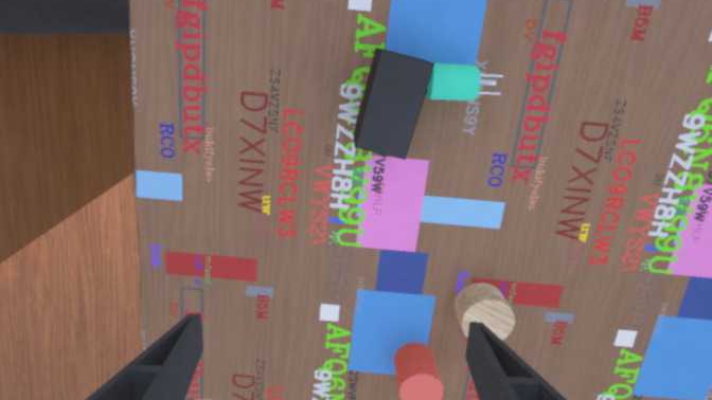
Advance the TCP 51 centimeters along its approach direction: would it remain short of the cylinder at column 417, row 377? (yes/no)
No
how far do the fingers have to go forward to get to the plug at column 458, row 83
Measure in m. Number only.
0.234
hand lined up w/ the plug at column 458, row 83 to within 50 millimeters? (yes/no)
No
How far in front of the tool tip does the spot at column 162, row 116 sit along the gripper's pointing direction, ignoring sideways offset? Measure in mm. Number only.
267
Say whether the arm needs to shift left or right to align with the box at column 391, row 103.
right
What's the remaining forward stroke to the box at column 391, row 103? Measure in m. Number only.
0.220
